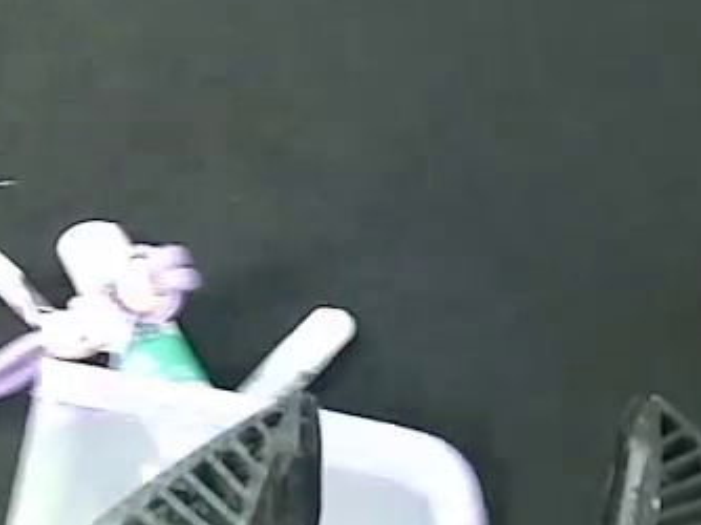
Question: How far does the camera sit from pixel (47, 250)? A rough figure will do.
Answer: 33 centimetres

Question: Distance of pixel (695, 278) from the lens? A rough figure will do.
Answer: 29 centimetres

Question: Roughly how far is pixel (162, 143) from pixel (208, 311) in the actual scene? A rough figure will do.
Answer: 7 centimetres

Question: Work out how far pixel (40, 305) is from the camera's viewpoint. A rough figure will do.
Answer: 31 centimetres

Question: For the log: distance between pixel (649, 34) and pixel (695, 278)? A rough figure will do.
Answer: 9 centimetres

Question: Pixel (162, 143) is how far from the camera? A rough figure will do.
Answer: 34 centimetres

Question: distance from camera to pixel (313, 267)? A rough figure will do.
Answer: 32 centimetres

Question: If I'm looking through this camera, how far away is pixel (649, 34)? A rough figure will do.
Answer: 33 centimetres

